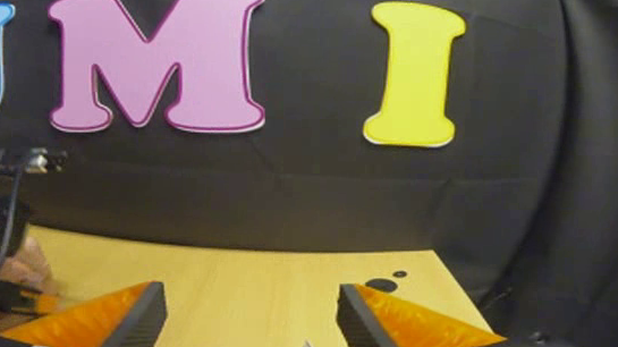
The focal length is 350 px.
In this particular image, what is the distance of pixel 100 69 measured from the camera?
439 millimetres

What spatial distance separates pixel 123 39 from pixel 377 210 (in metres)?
0.553

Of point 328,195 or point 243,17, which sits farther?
point 328,195

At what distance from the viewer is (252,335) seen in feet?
1.423

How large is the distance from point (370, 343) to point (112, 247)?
2.163 feet

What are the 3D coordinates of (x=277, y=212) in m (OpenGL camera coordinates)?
(-0.056, -0.080, -0.618)

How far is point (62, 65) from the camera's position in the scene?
1.389 ft

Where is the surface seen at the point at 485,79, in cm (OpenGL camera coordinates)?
(32.8, 18.5, -52.9)

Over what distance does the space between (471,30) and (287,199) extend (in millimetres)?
477

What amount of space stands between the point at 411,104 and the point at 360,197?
8.23 inches

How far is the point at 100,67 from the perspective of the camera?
1.438 ft

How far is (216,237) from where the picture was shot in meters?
0.633

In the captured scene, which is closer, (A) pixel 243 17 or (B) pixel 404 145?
(A) pixel 243 17

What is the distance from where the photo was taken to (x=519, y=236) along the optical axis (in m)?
0.729

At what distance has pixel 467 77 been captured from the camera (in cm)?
52.4

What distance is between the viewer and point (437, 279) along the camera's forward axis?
0.612 metres

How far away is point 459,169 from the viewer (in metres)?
0.614

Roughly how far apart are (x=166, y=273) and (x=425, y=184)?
0.510 m

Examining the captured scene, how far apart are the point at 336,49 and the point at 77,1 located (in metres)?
0.421

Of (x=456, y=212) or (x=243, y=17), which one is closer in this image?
(x=243, y=17)

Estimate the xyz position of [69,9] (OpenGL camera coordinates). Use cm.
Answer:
(-36.3, 30.4, -37.9)
